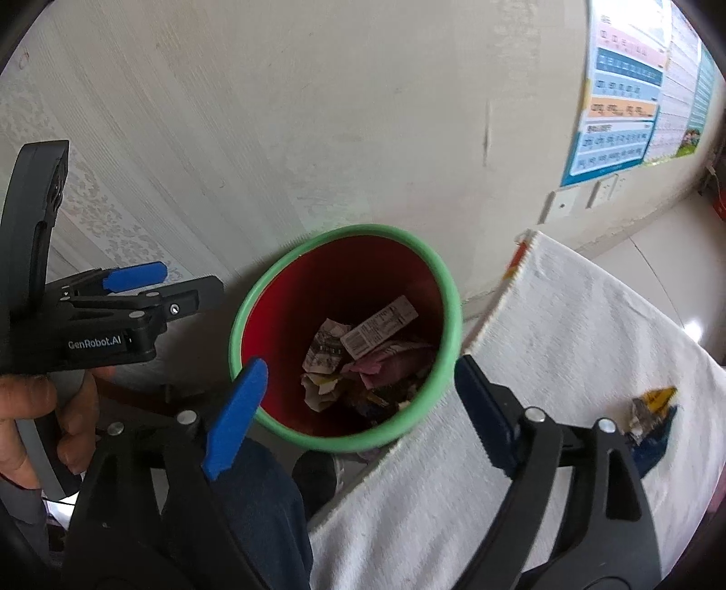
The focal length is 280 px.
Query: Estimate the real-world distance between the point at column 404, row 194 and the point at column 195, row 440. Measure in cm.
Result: About 34.1 cm apart.
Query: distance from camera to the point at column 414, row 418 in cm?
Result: About 20.5 cm.
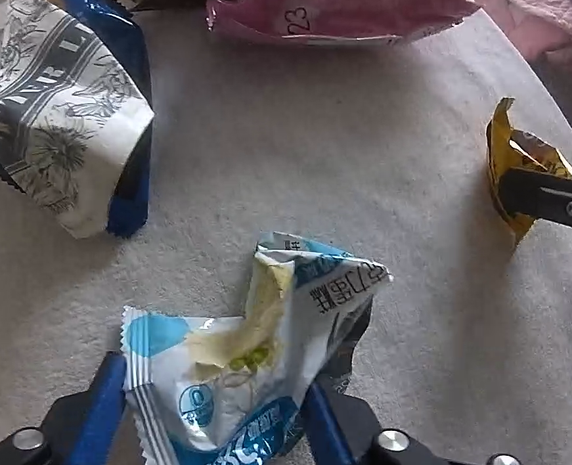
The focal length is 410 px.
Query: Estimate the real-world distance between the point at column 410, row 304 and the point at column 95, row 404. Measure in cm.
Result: About 12.3 cm apart.
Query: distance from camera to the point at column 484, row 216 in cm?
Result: About 18.2 cm.
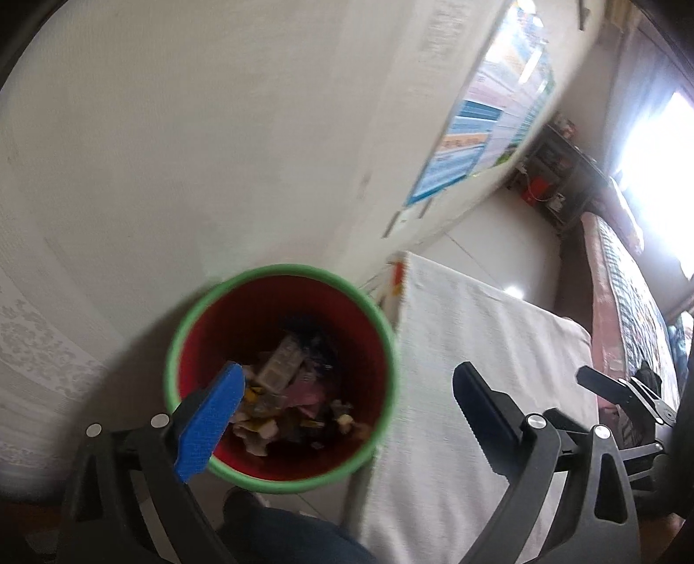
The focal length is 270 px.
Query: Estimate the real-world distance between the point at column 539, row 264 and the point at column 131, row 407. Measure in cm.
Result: About 197.1 cm apart.
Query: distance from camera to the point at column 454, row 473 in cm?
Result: About 24.5 cm.
